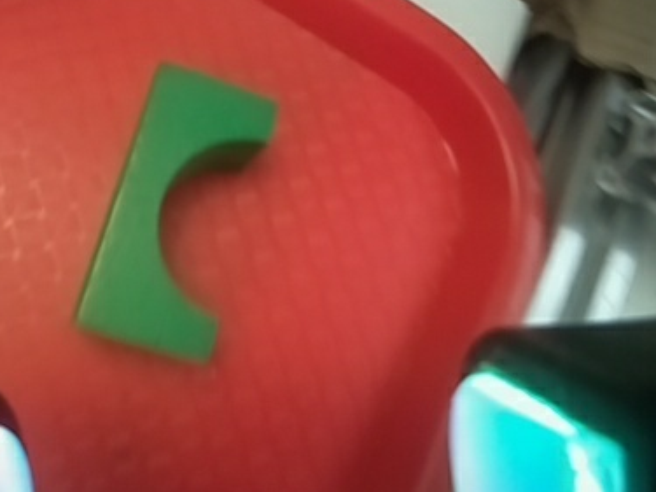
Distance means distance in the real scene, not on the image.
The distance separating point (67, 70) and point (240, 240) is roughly 6.6 centimeters.
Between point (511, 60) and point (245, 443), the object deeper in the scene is point (511, 60).
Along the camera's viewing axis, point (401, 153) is 17.9 centimeters out.
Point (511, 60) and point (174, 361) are 15.1 centimeters apart.
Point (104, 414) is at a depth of 14.0 centimeters.
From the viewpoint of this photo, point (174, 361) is 14.8 centimeters away.
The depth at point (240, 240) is 15.8 centimeters.
